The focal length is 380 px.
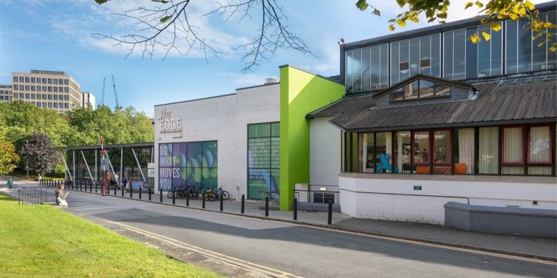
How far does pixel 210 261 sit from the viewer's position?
875cm

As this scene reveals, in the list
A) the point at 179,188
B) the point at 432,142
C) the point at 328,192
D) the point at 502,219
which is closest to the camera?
the point at 502,219

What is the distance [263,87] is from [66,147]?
31.6m

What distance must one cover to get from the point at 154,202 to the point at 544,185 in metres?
20.4

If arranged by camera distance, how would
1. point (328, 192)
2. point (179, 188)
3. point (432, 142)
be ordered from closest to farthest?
point (432, 142)
point (328, 192)
point (179, 188)

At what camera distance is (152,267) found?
7371 millimetres

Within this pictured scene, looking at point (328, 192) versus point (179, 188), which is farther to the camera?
point (179, 188)

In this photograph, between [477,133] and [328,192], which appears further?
[328,192]

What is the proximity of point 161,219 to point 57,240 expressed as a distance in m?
7.03

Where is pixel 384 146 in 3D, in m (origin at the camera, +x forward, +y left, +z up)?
(16.62, -4.59, -0.35)

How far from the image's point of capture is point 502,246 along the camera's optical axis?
1076cm

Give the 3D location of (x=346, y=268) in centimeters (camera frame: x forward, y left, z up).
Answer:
(845, -149, -285)

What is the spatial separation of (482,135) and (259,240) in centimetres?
928

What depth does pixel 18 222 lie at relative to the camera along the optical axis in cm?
1250

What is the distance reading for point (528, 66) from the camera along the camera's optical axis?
63.5 feet

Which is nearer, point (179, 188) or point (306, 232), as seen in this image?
point (306, 232)

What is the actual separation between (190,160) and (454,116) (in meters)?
19.2

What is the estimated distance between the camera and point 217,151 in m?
26.1

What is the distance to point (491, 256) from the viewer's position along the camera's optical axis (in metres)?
9.91

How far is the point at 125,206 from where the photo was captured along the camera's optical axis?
2166cm

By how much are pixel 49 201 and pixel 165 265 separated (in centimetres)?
1895

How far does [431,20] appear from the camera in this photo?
5746 mm

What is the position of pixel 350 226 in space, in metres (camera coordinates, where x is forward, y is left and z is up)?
(14.20, -2.66, -3.25)
